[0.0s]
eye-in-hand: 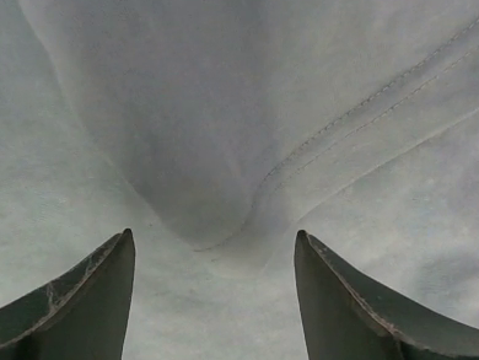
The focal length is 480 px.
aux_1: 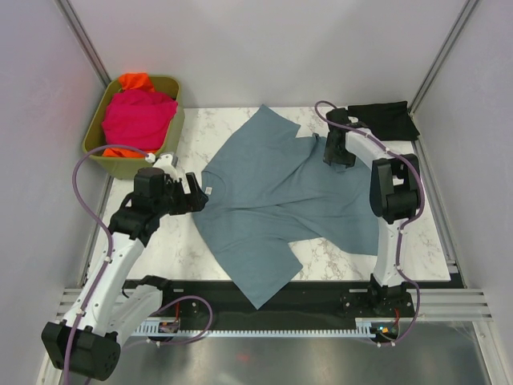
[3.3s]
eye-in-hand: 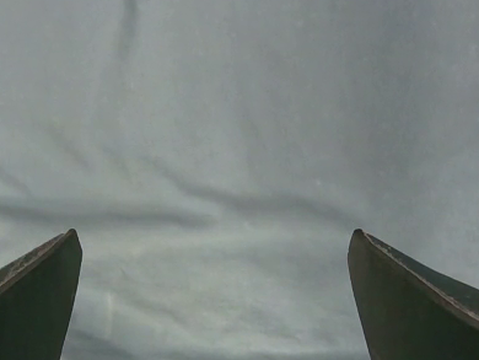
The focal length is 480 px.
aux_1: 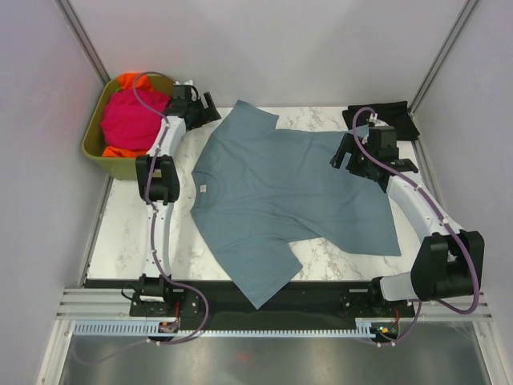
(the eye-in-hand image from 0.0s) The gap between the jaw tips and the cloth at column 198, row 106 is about 1.8 inches.
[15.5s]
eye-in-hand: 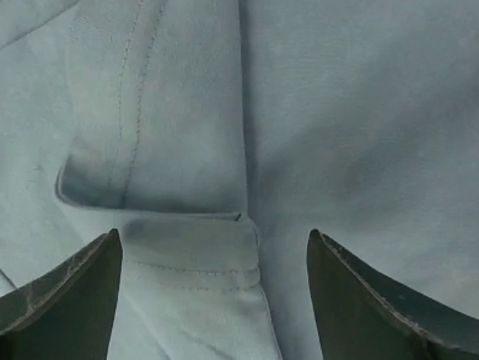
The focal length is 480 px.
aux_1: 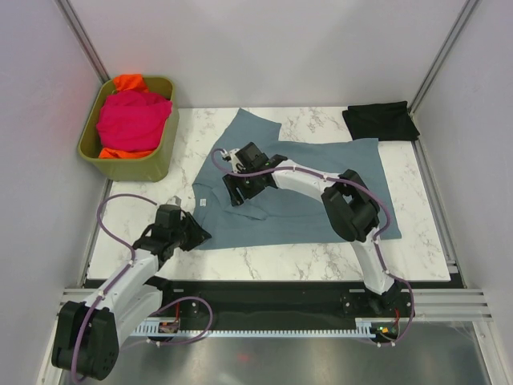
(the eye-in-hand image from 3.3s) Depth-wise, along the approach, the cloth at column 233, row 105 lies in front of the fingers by 5.8 inches.
